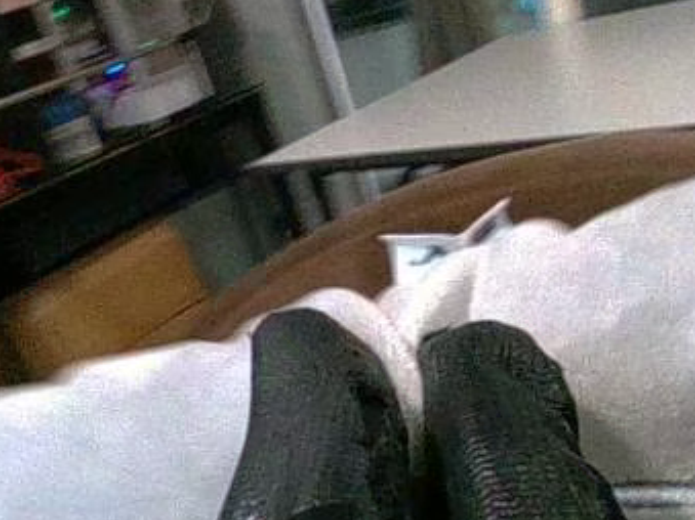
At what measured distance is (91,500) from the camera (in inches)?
3.93

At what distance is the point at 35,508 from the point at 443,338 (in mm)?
57

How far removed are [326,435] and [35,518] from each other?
0.172ft

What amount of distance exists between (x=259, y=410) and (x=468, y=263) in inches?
2.09

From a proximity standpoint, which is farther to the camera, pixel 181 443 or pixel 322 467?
pixel 181 443

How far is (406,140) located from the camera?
1003 millimetres

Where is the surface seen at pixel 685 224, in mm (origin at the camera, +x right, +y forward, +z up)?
(45, 113, 5)

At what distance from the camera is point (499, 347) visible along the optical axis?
0.276ft

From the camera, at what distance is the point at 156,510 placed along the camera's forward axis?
0.318ft

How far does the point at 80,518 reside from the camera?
9.9 cm

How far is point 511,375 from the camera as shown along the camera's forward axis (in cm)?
8.0

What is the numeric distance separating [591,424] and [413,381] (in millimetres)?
26

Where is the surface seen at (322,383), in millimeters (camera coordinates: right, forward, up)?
(-3, 78, -12)

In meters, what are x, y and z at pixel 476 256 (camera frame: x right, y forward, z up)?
(0.019, 0.125, 0.000)

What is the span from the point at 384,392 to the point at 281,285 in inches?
30.55

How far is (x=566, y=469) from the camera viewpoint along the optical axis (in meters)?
0.067

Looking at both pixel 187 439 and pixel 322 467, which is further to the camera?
pixel 187 439

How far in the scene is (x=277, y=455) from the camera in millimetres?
69

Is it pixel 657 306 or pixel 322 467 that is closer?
pixel 322 467

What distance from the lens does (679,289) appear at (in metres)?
0.102

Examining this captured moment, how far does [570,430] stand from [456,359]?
14mm
